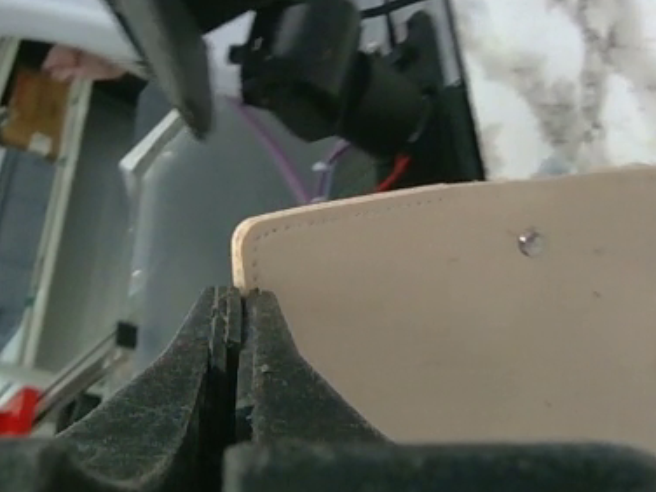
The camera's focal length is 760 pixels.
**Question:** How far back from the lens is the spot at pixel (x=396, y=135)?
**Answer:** 52.8 cm

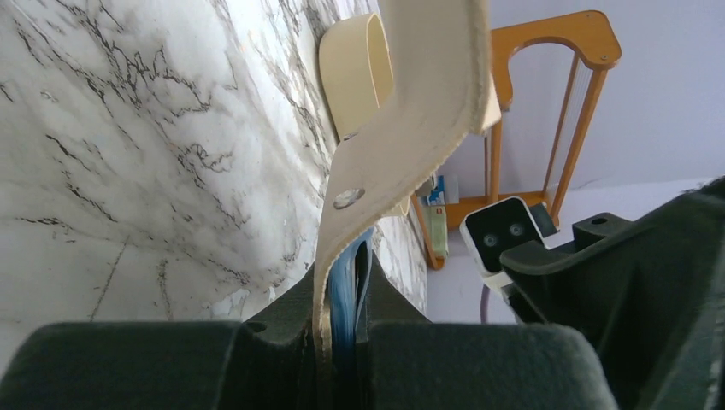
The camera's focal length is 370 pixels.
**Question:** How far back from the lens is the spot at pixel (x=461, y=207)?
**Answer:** 94.3 cm

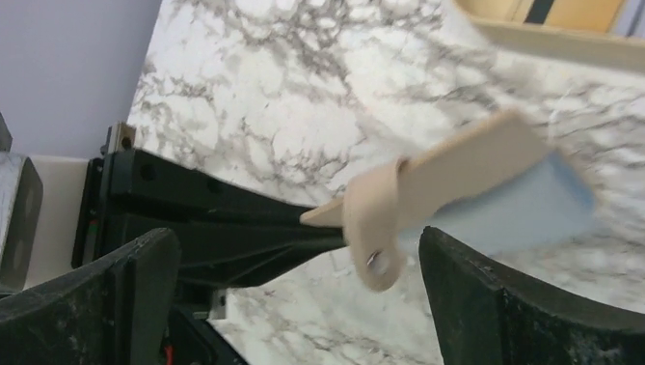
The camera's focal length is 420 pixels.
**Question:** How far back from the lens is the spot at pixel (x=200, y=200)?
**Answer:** 19.1 cm

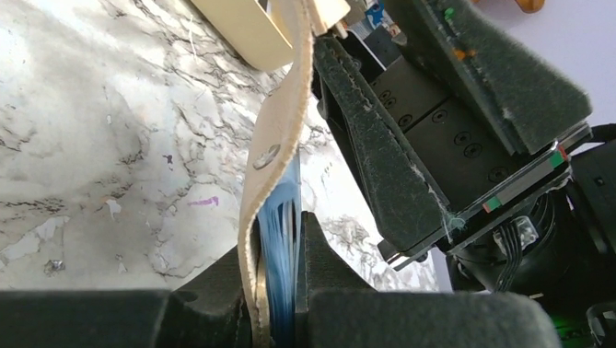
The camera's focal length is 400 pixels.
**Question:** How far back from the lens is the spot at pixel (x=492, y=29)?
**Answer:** 9.4 cm

